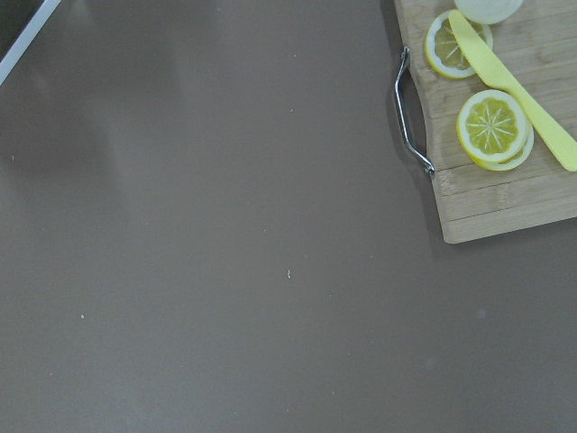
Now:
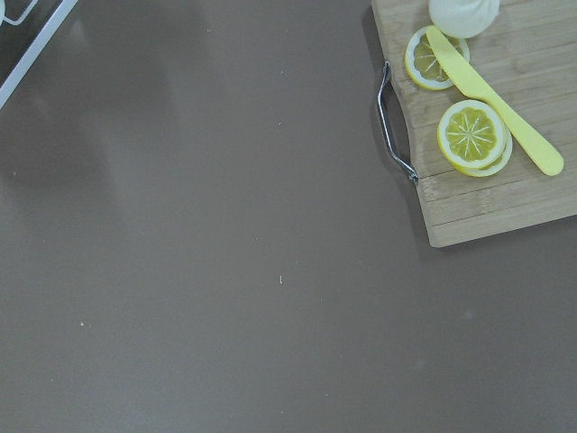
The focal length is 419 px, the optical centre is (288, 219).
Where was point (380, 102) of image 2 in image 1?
[397, 90]
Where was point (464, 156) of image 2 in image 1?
[484, 149]
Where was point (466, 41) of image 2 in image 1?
[490, 27]
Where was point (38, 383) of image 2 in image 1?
[36, 375]
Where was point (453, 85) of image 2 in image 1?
[474, 73]
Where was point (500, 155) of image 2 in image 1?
[521, 149]
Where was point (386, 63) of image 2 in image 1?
[405, 49]
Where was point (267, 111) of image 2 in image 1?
[278, 97]
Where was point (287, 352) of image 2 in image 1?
[294, 347]
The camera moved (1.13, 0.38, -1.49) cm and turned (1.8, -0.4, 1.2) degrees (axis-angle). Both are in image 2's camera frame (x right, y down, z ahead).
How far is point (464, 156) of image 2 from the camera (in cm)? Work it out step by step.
Same point in image 1: (484, 149)
Lens distortion: small
With the camera's turn undone = (484, 149) rotated by (-1.8, 0.4, -1.2) degrees = (485, 158)
Disparity in x = 485 - 464 = 21 px
Pixels from centre = 485 - 288 = 197 px
Depth = (focal length * move right - pixels from centre * move ahead) / disparity = (419 * 1.13 - 197 * (-1.49)) / 21 = (473.47 - (-293.53)) / 21 = 767 / 21 = 36.5 cm
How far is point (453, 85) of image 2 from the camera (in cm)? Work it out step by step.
Same point in image 1: (474, 73)
Lens distortion: small
With the camera's turn undone = (474, 73) rotated by (-1.8, 0.4, -1.2) degrees = (473, 83)
Disparity in x = 473 - 453 = 20 px
Pixels from centre = 473 - 288 = 185 px
Depth = (focal length * move right - pixels from centre * move ahead) / disparity = (419 * 1.13 - 185 * (-1.49)) / 20 = (473.47 - (-275.65)) / 20 = 749.12 / 20 = 37.5 cm
